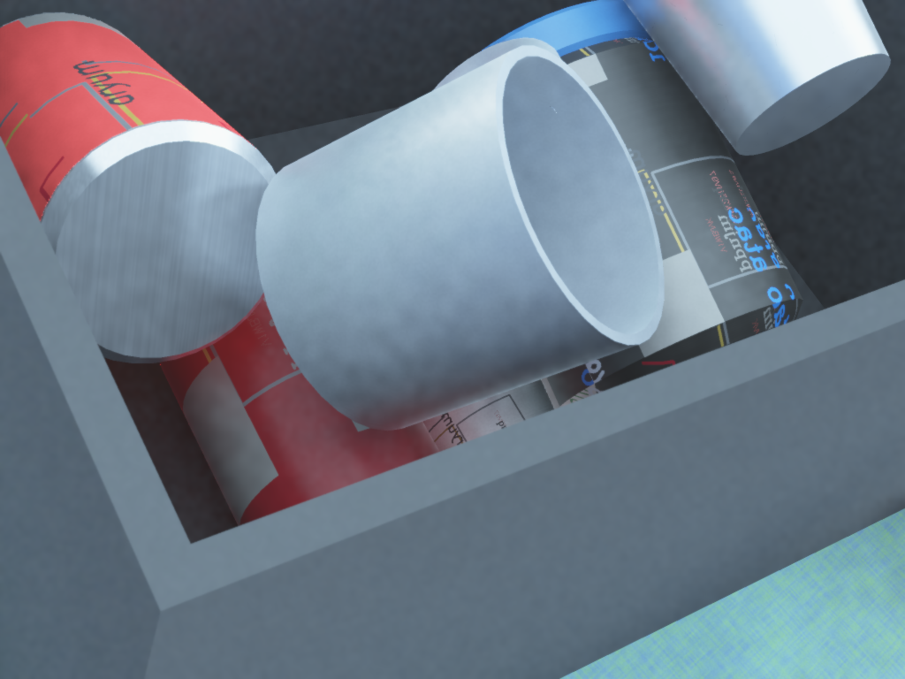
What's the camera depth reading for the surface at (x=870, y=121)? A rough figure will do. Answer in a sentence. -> The z-distance from the camera to the surface at (x=870, y=121) is 53 cm.
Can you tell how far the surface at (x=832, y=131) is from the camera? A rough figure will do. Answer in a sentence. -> Along the camera's viewing axis, the surface at (x=832, y=131) is 55 cm out.
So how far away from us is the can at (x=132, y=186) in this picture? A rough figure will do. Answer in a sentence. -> The distance between the lens and the can at (x=132, y=186) is 35 cm.
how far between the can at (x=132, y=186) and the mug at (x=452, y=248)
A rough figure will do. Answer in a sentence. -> From the can at (x=132, y=186) to the mug at (x=452, y=248) it is 9 cm.
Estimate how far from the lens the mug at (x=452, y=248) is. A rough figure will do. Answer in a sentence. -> Judging by eye, the mug at (x=452, y=248) is 32 cm from the camera.
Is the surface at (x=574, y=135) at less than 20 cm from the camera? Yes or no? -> no
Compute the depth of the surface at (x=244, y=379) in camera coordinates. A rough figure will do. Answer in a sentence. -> Looking through the camera, the surface at (x=244, y=379) is about 41 cm away.
